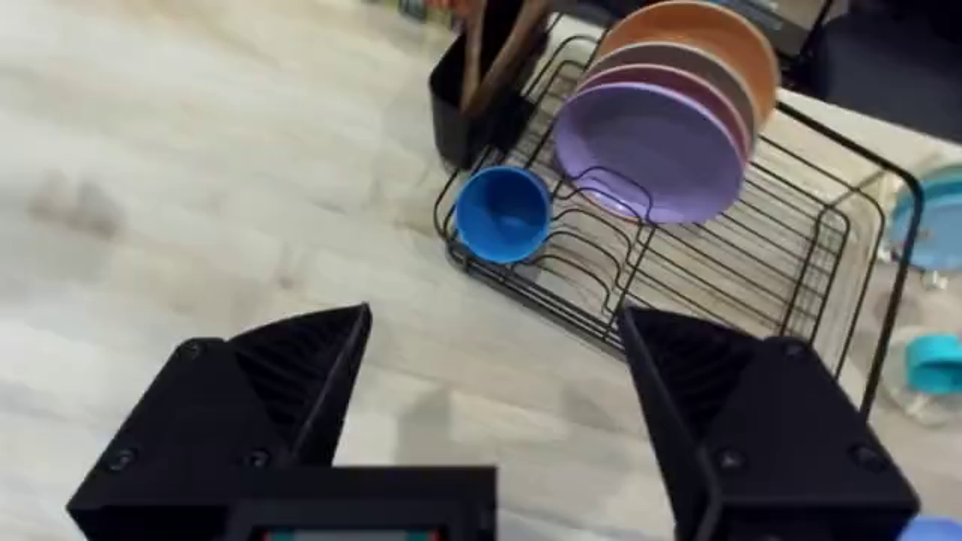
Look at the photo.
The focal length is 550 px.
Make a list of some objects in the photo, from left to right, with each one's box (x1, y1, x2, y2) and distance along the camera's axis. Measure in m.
1. black utensil holder: [428, 14, 547, 168], 0.483 m
2. black wire dish rack: [434, 35, 921, 415], 0.603 m
3. blue cup: [455, 167, 552, 264], 0.485 m
4. wooden utensil: [460, 0, 487, 111], 0.466 m
5. wooden utensil: [461, 0, 550, 117], 0.461 m
6. purple plate: [555, 83, 744, 222], 0.513 m
7. orange plate: [576, 65, 753, 162], 0.442 m
8. orange plate: [583, 42, 758, 141], 0.453 m
9. orange plate: [597, 0, 780, 120], 0.490 m

